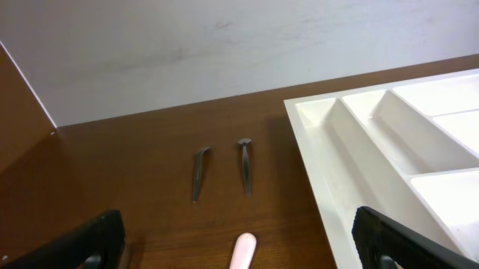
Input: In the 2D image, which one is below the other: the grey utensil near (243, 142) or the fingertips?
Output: In the 2D image, the fingertips are below the grey utensil near (243, 142).
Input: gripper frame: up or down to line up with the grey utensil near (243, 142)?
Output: In gripper coordinates, the vertical direction toward the grey utensil near (243, 142) is down.
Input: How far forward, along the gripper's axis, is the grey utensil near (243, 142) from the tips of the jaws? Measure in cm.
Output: Roughly 31.0 centimeters ahead of the tips.
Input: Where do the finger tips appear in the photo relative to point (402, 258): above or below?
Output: In the photo, the finger tips are above point (402, 258).
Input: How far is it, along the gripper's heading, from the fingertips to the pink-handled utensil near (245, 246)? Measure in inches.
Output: About 4.2 inches, forward only.
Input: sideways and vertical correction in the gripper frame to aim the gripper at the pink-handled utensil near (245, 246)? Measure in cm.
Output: Shift 0.5 centimeters to the right and 14.6 centimeters down.
